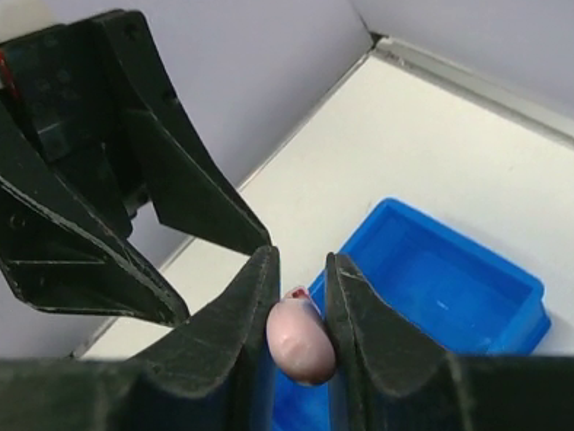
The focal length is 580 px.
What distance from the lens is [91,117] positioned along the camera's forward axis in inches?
9.99

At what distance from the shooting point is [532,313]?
0.49 m

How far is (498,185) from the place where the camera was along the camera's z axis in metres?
0.65

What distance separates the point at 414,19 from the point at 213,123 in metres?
0.32

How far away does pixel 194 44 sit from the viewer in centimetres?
76.6

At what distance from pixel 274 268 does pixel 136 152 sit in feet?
0.52

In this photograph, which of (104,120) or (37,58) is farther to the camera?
(104,120)

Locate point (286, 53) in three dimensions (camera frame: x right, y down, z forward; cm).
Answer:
(-0.1, -24.5, 85.6)

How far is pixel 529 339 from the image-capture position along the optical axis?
1.728 feet

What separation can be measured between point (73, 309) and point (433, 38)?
0.68m

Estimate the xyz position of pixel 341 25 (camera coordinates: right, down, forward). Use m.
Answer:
(0.086, -0.298, 0.885)

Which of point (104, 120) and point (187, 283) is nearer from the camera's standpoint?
point (104, 120)

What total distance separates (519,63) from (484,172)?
0.14m

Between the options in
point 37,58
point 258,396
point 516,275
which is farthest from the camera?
point 516,275

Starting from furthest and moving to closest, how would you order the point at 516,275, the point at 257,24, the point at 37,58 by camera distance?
the point at 257,24, the point at 516,275, the point at 37,58

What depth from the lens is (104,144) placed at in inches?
10.36

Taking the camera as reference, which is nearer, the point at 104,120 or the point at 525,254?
the point at 104,120

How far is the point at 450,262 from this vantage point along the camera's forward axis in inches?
24.50

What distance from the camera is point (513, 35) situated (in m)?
0.63

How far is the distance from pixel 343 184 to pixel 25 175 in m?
0.59

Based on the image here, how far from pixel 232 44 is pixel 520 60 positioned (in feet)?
1.26

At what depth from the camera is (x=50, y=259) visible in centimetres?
23.2

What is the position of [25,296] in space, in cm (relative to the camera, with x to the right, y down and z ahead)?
(-10.7, 3.3, 24.0)
